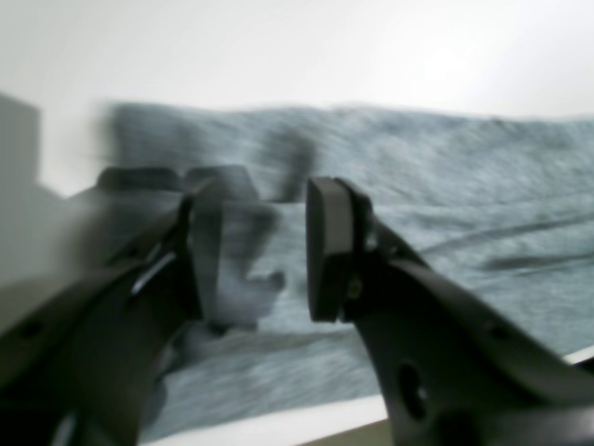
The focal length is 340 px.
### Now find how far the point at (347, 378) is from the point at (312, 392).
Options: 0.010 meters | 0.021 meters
0.021 meters

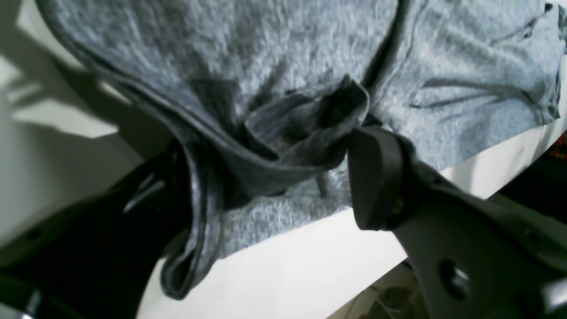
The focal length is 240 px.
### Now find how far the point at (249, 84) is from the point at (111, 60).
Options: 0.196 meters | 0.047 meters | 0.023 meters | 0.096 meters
0.047 meters

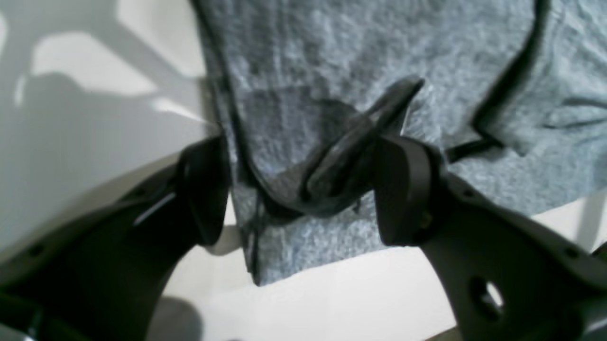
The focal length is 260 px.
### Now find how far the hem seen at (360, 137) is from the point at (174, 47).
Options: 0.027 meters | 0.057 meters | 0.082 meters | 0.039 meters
0.082 meters

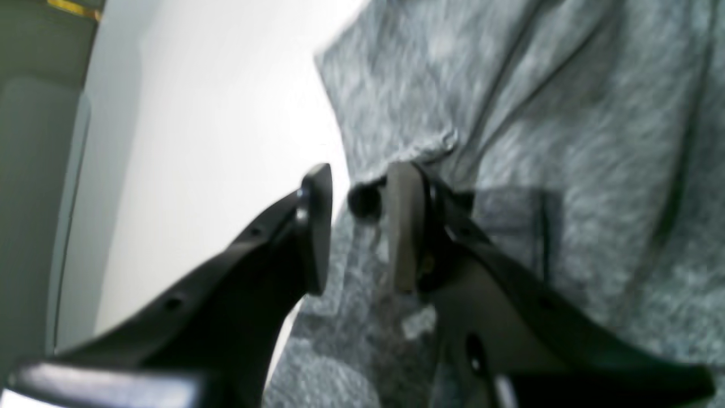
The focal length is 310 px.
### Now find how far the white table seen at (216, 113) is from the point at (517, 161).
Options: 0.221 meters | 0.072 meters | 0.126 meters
0.221 meters

